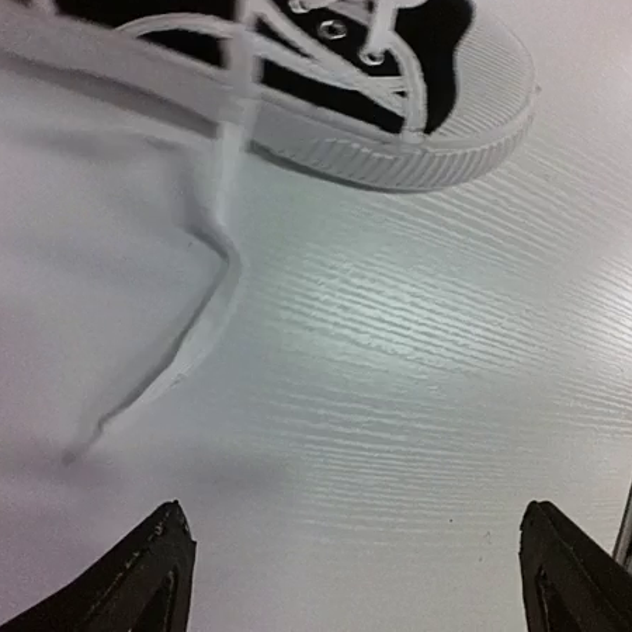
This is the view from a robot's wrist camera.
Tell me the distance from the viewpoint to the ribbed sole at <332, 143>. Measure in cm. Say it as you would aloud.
sixteen centimetres
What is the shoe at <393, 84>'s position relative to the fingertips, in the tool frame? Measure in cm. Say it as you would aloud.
right by one centimetre, up by eight centimetres, forward by eleven centimetres
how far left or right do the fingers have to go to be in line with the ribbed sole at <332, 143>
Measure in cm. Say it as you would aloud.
left by one centimetre
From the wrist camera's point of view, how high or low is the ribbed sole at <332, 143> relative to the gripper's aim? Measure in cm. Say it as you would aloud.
up by six centimetres
